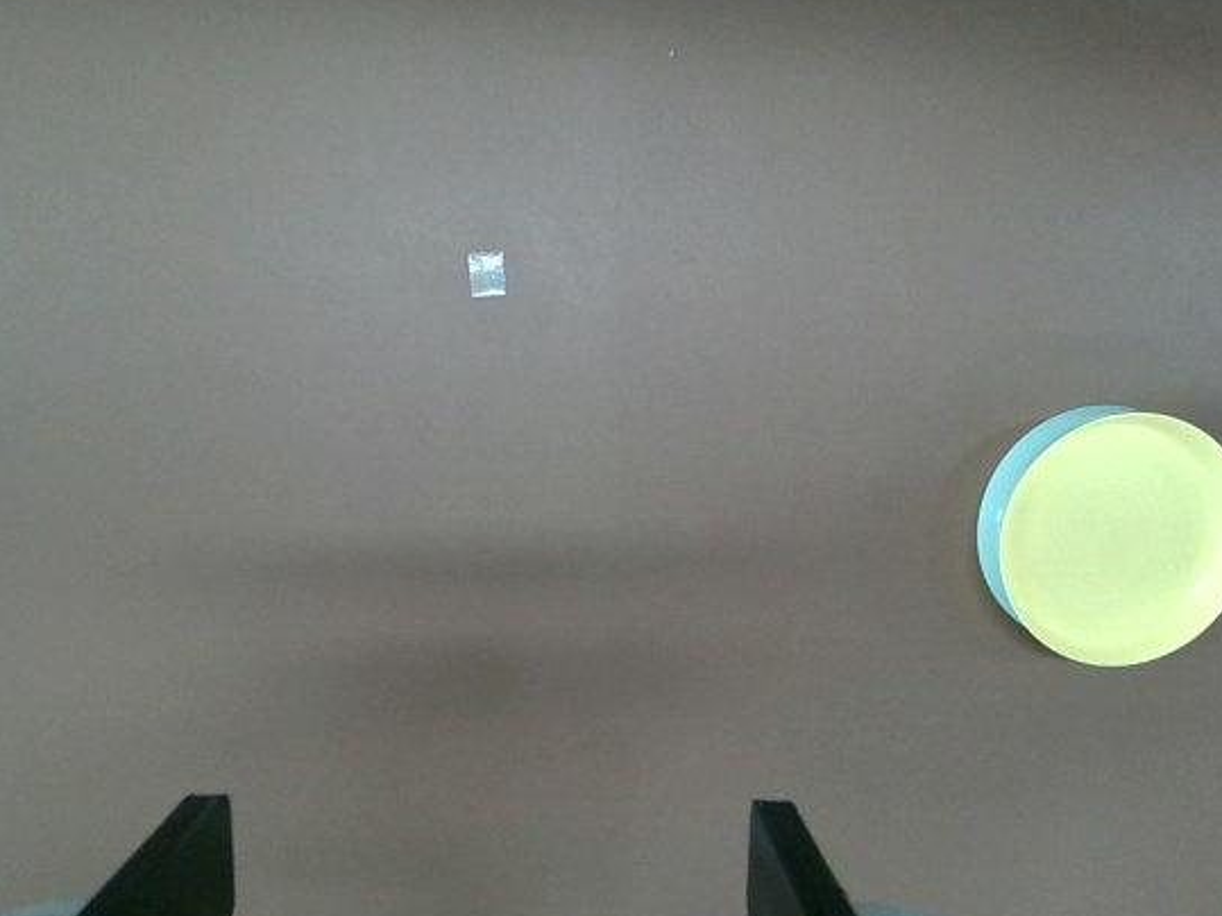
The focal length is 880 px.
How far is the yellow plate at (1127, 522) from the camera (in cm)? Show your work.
Real size ≈ 18.4 cm
Edges: (1125, 413), (1125, 665)
Size in the image = 665 - 413 = 252 px
Depth = focal length · real size / size in the image = 880 · 18.4 / 252 = 64.3 cm
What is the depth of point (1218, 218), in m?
0.626
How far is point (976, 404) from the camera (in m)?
0.639
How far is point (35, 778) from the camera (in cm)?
65.0
